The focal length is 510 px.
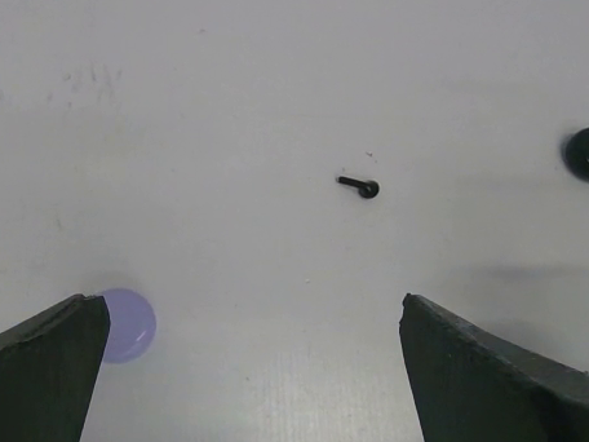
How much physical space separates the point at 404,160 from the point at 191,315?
21.6 centimetres

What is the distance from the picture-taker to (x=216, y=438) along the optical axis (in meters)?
0.324

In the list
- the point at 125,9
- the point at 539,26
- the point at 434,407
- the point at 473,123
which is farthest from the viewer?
the point at 539,26

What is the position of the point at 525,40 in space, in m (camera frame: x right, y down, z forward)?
(0.218, -0.171, 0.507)

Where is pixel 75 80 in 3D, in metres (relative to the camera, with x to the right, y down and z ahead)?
(-0.172, -0.110, 0.388)

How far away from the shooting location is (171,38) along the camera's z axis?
1.380 feet

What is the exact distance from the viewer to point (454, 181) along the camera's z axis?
434mm

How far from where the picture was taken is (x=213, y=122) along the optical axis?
40.2cm

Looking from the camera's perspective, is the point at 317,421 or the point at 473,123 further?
the point at 473,123

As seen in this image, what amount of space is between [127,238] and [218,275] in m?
0.071

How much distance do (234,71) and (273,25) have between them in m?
0.062

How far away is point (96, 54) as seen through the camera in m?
0.400

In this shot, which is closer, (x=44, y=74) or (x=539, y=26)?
(x=44, y=74)

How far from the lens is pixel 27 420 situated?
3.72 inches

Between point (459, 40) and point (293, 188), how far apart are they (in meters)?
0.226

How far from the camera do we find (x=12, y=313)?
320mm

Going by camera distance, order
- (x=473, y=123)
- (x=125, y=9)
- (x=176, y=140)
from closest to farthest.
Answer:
(x=176, y=140)
(x=125, y=9)
(x=473, y=123)

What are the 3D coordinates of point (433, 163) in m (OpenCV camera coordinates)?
(0.115, -0.047, 0.436)

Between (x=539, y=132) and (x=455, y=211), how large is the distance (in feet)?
0.399

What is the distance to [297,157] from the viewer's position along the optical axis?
409 mm

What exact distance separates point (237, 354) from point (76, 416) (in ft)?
0.752

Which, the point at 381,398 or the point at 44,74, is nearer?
the point at 381,398

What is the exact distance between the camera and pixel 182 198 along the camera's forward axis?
1.230ft
